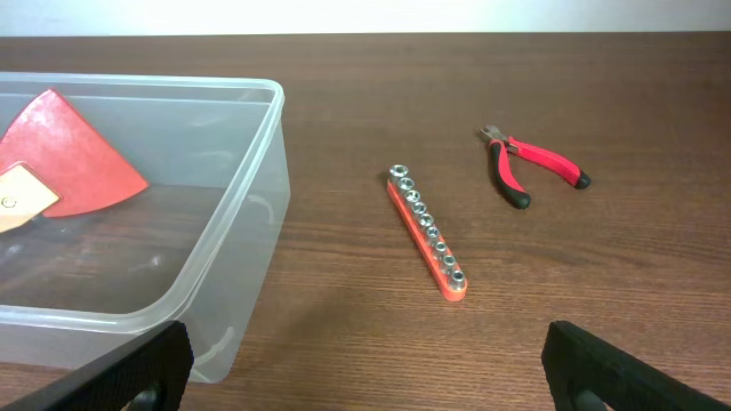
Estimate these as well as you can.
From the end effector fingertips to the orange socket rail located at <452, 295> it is 16.1 cm.
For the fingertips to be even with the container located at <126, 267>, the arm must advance 15.8 cm.
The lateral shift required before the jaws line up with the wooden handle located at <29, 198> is 24.9 cm to the left.
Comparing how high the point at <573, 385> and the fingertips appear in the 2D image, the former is lower.
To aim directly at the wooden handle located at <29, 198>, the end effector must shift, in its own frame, down.
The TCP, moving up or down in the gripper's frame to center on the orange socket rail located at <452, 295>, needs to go 8.4 cm down.
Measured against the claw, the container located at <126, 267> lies left.
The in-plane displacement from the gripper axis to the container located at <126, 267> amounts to 17.8 cm to the left and 8.6 cm down.
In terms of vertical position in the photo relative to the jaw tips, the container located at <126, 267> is further up.
